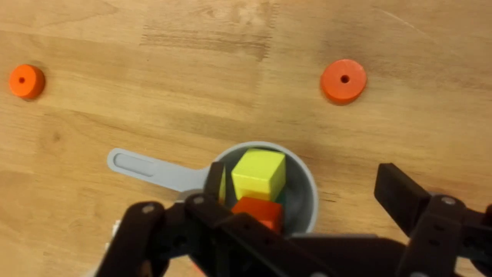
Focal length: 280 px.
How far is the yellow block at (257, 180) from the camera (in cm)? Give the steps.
Actual size ≈ 3.7 cm
Edge pixels: (257, 199), (259, 149)
Apparent size = √((259 - 257)² + (199 - 149)²) = 50 px
Depth = focal length · actual size / apparent size = 280 · 3.7 / 50 = 20.7 cm
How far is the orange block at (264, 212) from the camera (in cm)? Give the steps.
Actual size ≈ 3.5 cm
Edge pixels: (239, 200), (281, 220)
Apparent size = √((281 - 239)² + (220 - 200)²) = 47 px
Depth = focal length · actual size / apparent size = 280 · 3.5 / 47 = 20.9 cm
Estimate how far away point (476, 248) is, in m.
0.11
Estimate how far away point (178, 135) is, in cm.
27.9
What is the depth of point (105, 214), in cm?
29.0
